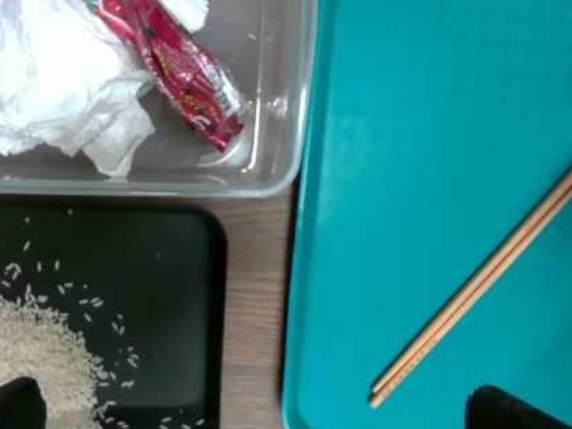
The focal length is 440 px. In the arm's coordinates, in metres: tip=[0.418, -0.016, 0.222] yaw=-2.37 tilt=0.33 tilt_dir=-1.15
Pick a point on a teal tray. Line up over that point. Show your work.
Teal tray: at (471, 90)
Going straight down, the gripper lands at: (219, 249)
Error right in the picture ≈ 0.182 m
Error up in the picture ≈ 0.115 m
Picture right, in the arm's axes = (cos(yaw), sin(yaw)) = (cos(-2.37), sin(-2.37)) = (-0.717, -0.697)
Picture up, in the arm's axes = (-sin(yaw), cos(yaw)) = (0.697, -0.717)
Move = error right × picture right + error up × picture up = 0.182 × (-0.717, -0.697) + 0.115 × (0.697, -0.717) = (-0.050, -0.209) m
Goal = tip + move = (0.418, -0.016) + (-0.050, -0.209) = (0.368, -0.225) m
Distance to move = √((-0.050)² + (-0.209)²) = 0.215 m
Lined up already (within 0.02 m)? 0.215 ≥ 0.02, so no
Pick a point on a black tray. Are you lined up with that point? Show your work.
Black tray: at (142, 252)
Going straight down, the gripper lands at: (219, 249)
Error right in the picture ≈ -0.054 m
Error up in the picture ≈ -0.002 m
Picture right, in the arm's axes = (cos(yaw), sin(yaw)) = (cos(-2.37), sin(-2.37)) = (-0.717, -0.697)
Picture up, in the arm's axes = (-sin(yaw), cos(yaw)) = (0.697, -0.717)
Move = error right × picture right + error up × picture up = -0.054 × (-0.717, -0.697) + (-0.002) × (0.697, -0.717) = (0.037, 0.039) m
Goal = tip + move = (0.418, -0.016) + (0.037, 0.039) = (0.455, 0.023) m
Distance to move = √(0.037² + 0.039²) = 0.054 m
Lined up (within 0.02 m)? 0.054 ≥ 0.02, so no
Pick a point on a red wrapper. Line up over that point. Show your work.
Red wrapper: at (194, 81)
Going straight down, the gripper lands at: (219, 249)
Error right in the picture ≈ -0.016 m
Error up in the picture ≈ 0.107 m
Picture right, in the arm's axes = (cos(yaw), sin(yaw)) = (cos(-2.37), sin(-2.37)) = (-0.717, -0.697)
Picture up, in the arm's axes = (-sin(yaw), cos(yaw)) = (0.697, -0.717)
Move = error right × picture right + error up × picture up = -0.016 × (-0.717, -0.697) + 0.107 × (0.697, -0.717) = (0.086, -0.066) m
Goal = tip + move = (0.418, -0.016) + (0.086, -0.066) = (0.504, -0.082) m
Distance to move = √(0.086² + (-0.066)²) = 0.108 m
Lined up already (within 0.02 m)? 0.108 ≥ 0.02, so no
